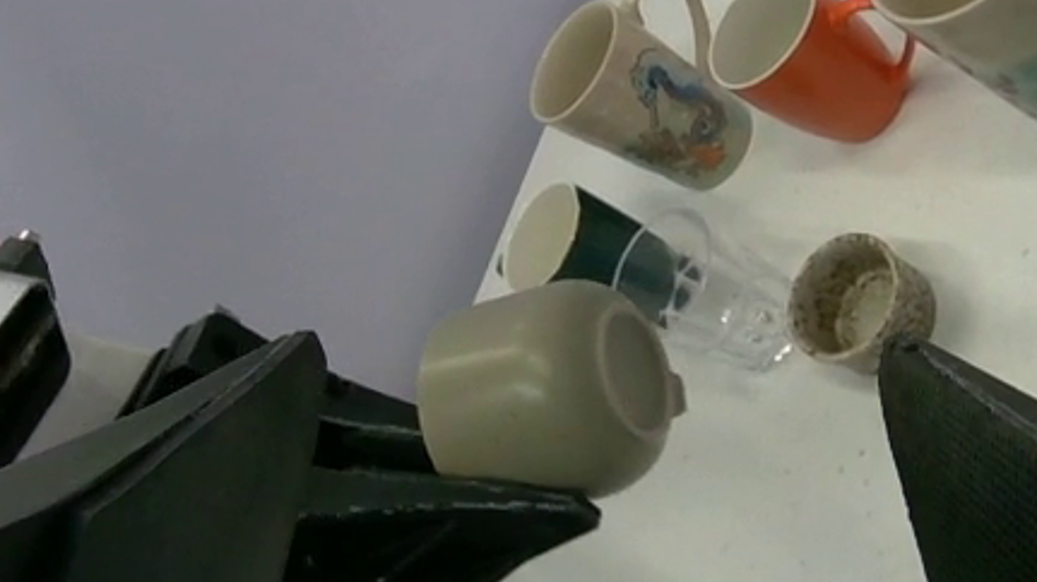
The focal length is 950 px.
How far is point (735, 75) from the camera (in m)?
0.568
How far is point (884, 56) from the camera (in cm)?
55.4
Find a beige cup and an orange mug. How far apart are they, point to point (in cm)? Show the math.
Beige cup: pixel (547, 385), depth ≈ 24.1 cm
Orange mug: pixel (797, 68), depth ≈ 52.4 cm
Offset across the image ≈ 16.8 cm
Depth offset = 52.4 - 24.1 = 28.3 cm
Straight-line distance = √(offset across the image² + depth offset²) = √(16.8² + 28.3²) = 32.9 cm
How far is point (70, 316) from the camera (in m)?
0.756
